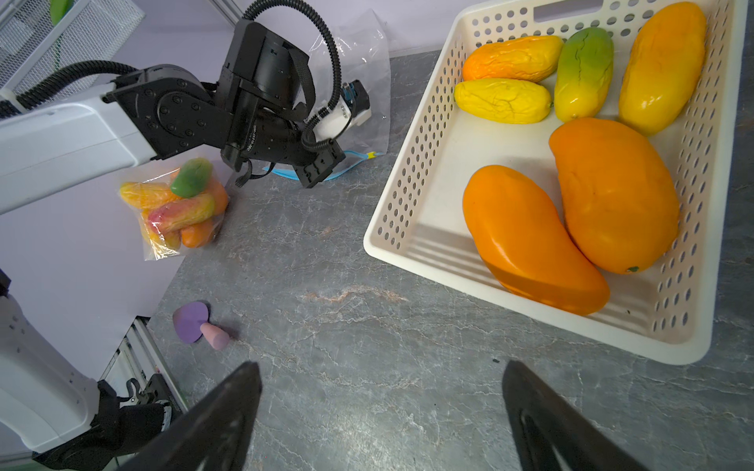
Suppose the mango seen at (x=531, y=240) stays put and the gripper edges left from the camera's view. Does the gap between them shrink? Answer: no
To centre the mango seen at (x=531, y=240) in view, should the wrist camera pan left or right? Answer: right
